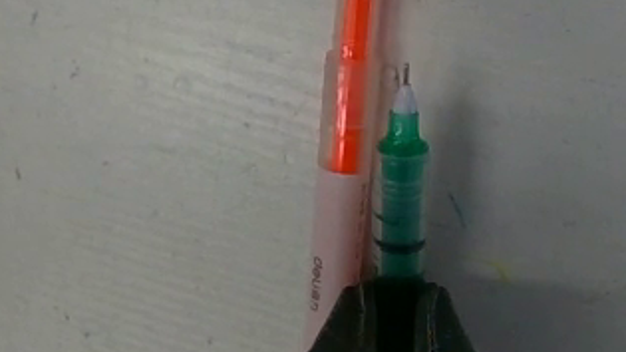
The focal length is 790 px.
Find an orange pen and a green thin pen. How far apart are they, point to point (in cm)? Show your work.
Orange pen: at (344, 148), depth ~ 14.8 cm
Green thin pen: at (398, 237), depth ~ 13.7 cm
Offset in the image plane ~ 1.9 cm
Depth offset = 14.8 - 13.7 = 1.1 cm
Distance = sqrt(offset in the image plane**2 + depth offset**2) = sqrt(1.9**2 + 1.1**2) = 2.2 cm
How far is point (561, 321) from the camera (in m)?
0.148
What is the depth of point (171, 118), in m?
0.160
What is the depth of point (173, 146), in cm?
16.2
